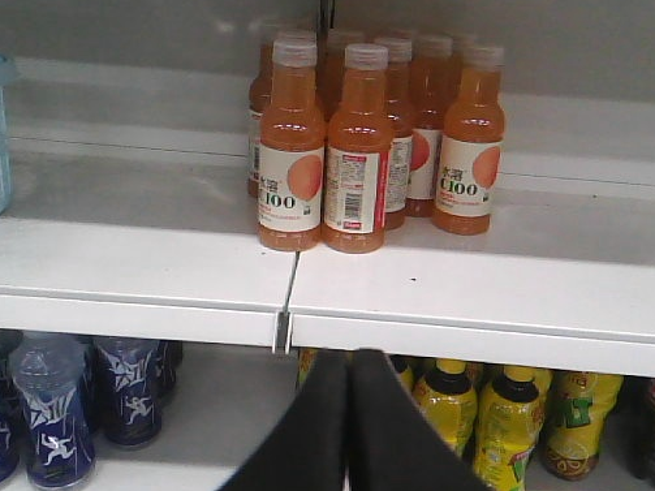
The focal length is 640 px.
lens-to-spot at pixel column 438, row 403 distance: 66 centimetres
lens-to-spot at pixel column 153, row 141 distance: 84 centimetres
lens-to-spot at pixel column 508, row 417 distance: 65 centimetres
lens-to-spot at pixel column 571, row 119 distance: 80 centimetres
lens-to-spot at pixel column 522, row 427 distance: 65 centimetres
